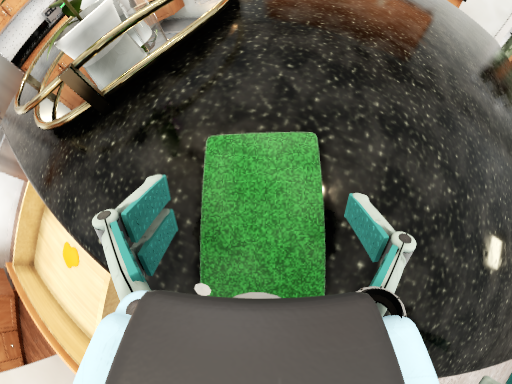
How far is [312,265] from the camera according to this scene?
145 millimetres

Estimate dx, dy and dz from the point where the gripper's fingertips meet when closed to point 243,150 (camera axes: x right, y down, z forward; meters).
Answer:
(-0.013, -0.044, 0.039)

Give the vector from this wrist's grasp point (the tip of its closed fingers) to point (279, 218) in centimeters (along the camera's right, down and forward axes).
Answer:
(1.6, 1.2, 2.3)

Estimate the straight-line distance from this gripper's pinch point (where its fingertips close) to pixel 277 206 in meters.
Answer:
0.029

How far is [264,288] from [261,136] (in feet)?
0.413

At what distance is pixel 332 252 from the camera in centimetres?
15.4

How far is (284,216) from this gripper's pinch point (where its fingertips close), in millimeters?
32

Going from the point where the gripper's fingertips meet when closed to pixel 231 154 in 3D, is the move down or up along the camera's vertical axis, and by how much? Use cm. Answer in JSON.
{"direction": "up", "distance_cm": 4.0}

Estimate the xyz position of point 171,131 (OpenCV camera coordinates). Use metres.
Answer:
(-0.088, -0.063, 0.193)

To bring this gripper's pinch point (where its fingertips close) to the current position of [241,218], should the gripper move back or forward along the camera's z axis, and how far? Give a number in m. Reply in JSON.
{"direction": "forward", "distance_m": 0.026}

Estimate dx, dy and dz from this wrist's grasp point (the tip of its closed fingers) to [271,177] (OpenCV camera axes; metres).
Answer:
(0.010, -0.020, 0.031)

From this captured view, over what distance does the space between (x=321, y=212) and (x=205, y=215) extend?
0.093 meters

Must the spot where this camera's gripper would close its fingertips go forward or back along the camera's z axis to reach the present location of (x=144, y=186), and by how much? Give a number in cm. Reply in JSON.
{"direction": "back", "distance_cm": 2.7}

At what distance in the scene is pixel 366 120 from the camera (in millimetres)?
178

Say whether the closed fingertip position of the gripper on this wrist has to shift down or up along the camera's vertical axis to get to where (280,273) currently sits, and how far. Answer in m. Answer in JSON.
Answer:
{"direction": "down", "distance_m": 0.054}

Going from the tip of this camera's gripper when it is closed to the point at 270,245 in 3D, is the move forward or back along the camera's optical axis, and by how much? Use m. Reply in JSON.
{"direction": "forward", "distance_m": 0.019}

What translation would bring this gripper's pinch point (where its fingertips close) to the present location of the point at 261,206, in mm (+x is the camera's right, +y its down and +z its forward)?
(2, 3, 26)

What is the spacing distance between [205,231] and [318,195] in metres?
0.095

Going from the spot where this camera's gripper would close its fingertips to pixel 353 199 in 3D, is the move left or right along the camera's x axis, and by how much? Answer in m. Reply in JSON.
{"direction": "right", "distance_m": 0.061}

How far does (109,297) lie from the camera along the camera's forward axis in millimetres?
252
